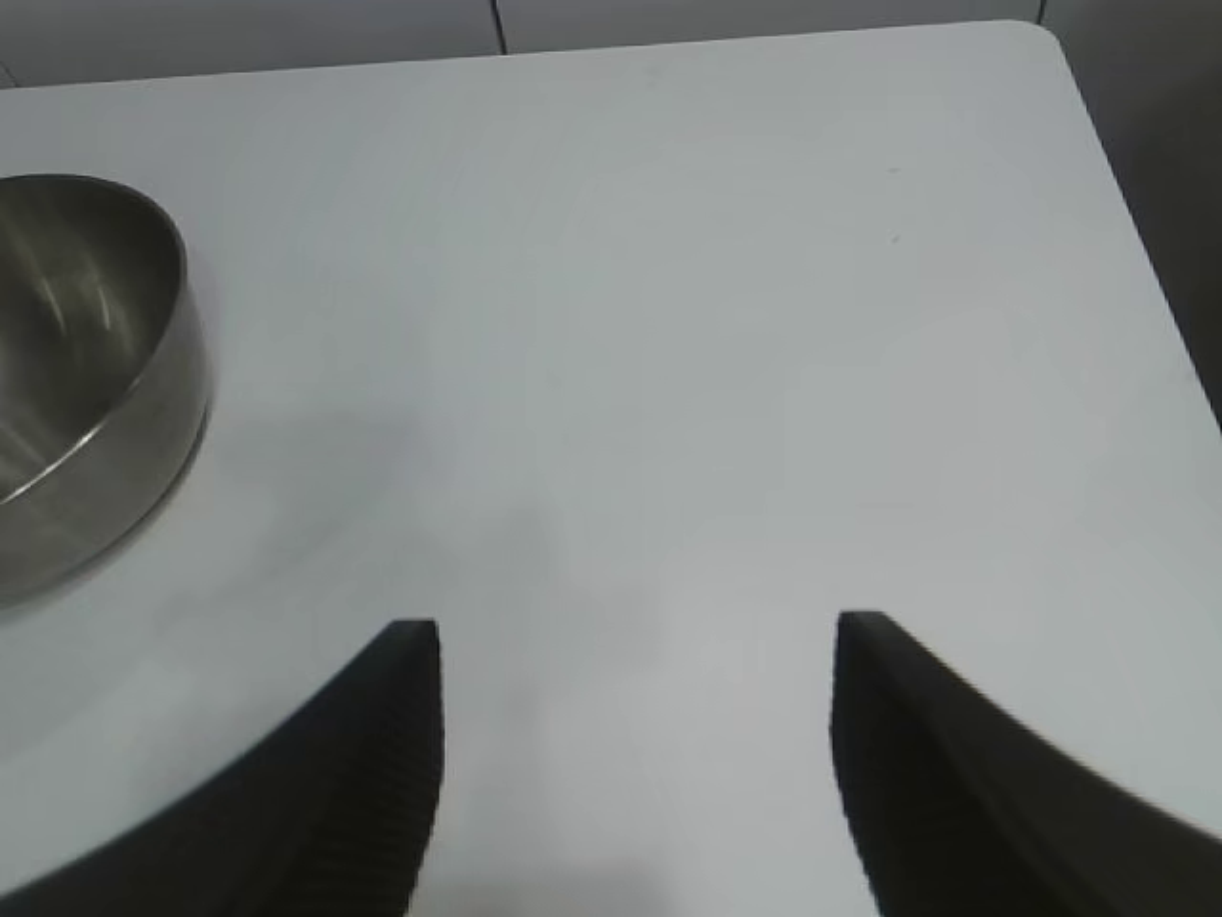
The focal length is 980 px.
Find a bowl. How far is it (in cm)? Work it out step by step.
Pixel: (104, 367)
Endpoints: (104, 182), (104, 549)
Size in the image = 549 - 182 = 367 px
True size ≈ 15.3 cm
Depth = focal length * true size / size in the image = 980 * 15.3 / 367 = 40.9 cm
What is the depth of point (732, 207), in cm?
50.3
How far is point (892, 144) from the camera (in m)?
0.53
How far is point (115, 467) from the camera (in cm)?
34.5
